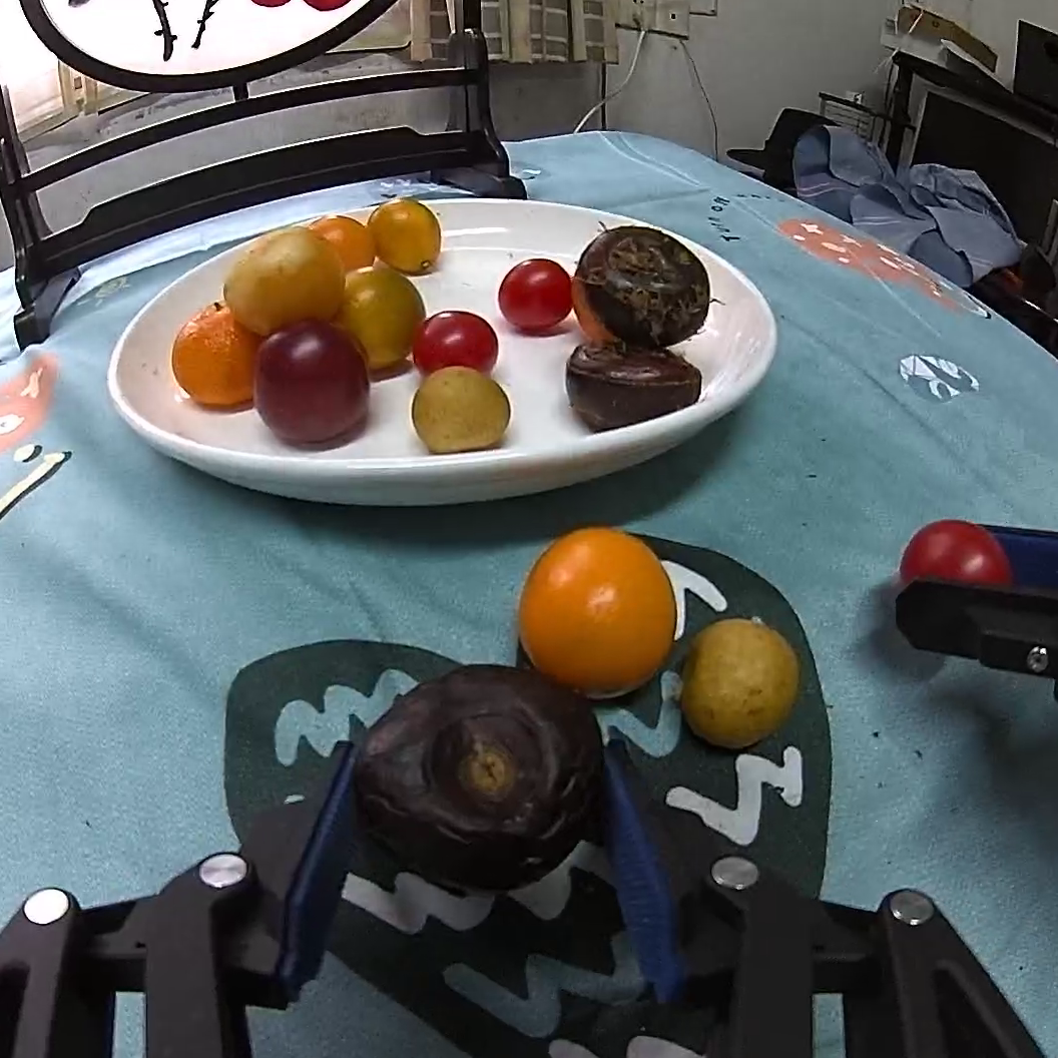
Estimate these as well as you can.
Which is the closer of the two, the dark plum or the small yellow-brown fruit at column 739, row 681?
small yellow-brown fruit
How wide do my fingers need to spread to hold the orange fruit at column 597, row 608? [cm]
3.3
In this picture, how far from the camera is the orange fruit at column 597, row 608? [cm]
11.7
